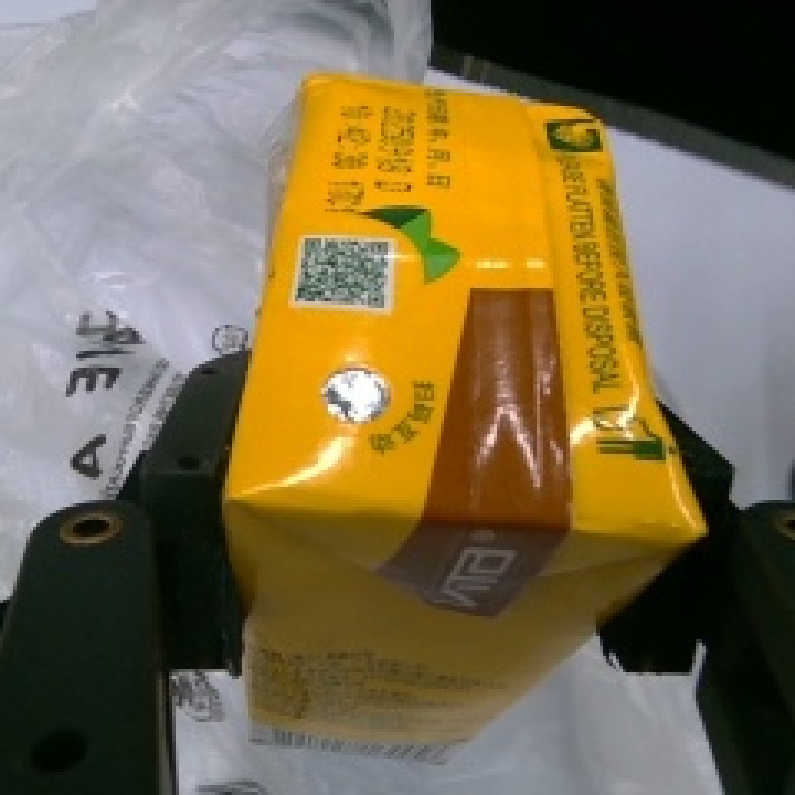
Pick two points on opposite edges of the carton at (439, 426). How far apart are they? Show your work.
True size ≈ 4.4 cm
Edges: (244, 401), (681, 459)
Size in pixels = √((681 - 244)² + (459 - 401)²) = 441 px
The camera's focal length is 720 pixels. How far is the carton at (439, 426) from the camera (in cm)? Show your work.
Distance = focal length × true size / size in pixels = 720 × 4.4 / 441 = 7.2 cm
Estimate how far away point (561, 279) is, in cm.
8.2
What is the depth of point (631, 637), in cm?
8.3
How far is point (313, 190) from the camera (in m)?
0.088
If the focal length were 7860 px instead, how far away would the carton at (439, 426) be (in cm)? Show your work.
Distance = focal length × true size / size in pixels = 7860 × 4.4 / 441 = 78.4 cm
